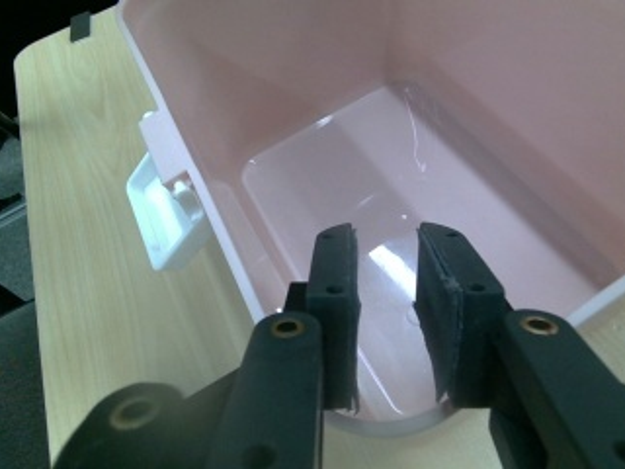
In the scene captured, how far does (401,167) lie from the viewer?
26.4 centimetres

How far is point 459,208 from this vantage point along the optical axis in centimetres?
24.0

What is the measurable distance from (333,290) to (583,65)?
18.4 cm

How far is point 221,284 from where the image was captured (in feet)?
0.844

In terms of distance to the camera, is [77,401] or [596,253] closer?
[596,253]

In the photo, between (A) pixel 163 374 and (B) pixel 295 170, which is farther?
(B) pixel 295 170

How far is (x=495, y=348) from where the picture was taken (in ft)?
0.233

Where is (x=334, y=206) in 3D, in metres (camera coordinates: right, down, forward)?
(0.015, -0.017, 0.261)

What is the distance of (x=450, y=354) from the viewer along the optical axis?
0.076 m

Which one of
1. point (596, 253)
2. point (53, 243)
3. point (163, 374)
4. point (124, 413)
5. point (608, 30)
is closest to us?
point (124, 413)

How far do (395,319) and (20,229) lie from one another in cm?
129.5

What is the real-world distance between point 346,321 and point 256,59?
0.692 feet

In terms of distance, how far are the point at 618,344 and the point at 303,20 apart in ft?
0.775

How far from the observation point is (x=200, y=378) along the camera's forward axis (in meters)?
0.232

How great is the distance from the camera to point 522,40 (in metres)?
0.208

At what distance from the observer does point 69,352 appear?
0.260 m

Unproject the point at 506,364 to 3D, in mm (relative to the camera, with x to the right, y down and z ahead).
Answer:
(32, 21, 66)

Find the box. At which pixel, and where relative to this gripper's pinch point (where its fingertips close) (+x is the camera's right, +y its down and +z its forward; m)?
(481,118), offset (0.088, -0.080, 0.147)
